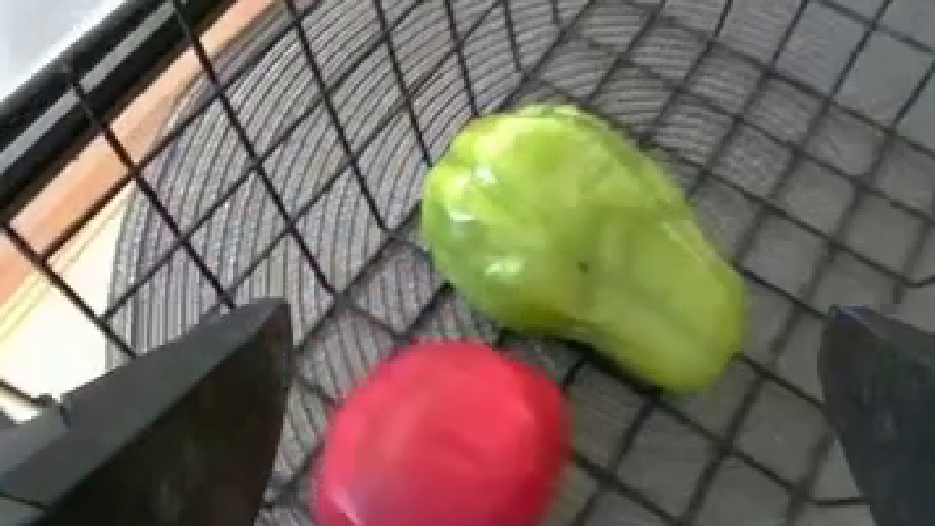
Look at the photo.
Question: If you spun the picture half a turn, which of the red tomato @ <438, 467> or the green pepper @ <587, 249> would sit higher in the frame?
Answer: the red tomato

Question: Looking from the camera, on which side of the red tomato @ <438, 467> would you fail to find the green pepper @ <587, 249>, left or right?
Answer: left

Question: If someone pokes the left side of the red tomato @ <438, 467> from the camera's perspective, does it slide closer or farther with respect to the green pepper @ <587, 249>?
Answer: closer

